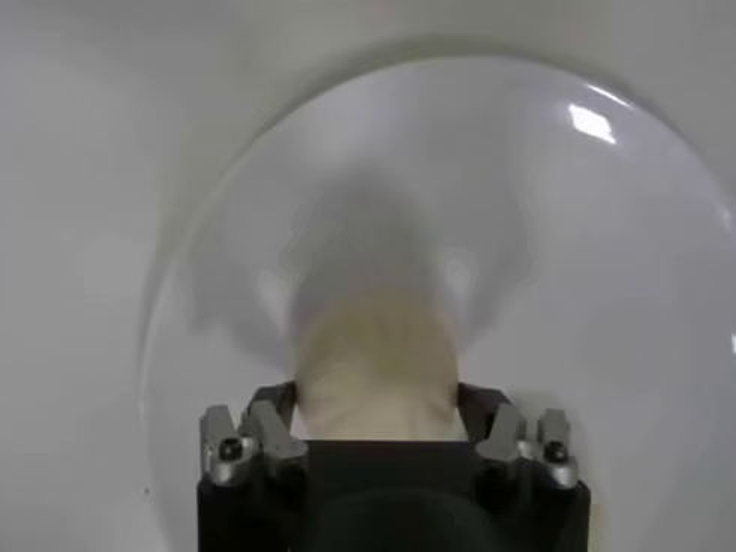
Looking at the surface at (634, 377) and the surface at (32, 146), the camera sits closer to the surface at (32, 146).
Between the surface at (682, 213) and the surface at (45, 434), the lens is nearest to the surface at (45, 434).
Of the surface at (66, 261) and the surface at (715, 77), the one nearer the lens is the surface at (66, 261).
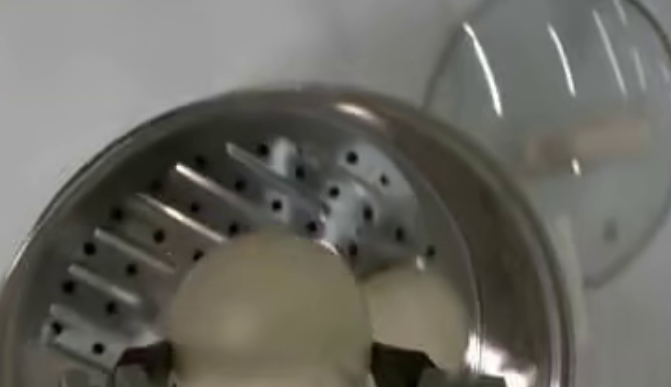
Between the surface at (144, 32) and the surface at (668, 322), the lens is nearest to the surface at (144, 32).
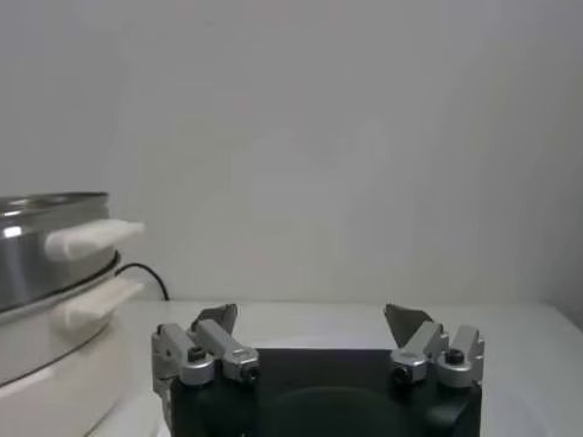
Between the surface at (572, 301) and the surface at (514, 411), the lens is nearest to the surface at (514, 411).
